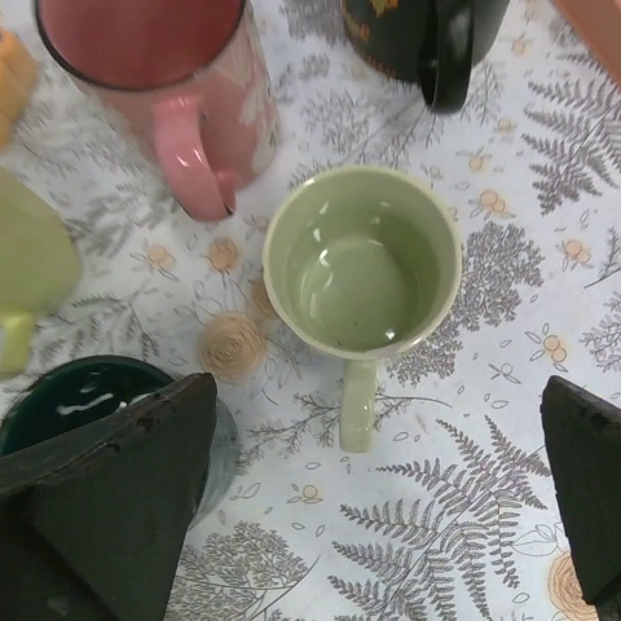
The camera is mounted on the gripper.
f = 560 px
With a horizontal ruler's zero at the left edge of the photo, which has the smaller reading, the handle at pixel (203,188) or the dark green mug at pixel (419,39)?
the handle
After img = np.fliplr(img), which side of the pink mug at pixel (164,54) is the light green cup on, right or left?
left
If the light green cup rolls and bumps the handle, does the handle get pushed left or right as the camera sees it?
left
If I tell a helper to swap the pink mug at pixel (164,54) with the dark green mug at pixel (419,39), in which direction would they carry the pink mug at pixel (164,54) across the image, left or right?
right
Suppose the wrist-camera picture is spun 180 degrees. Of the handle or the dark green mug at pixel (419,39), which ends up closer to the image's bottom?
the dark green mug
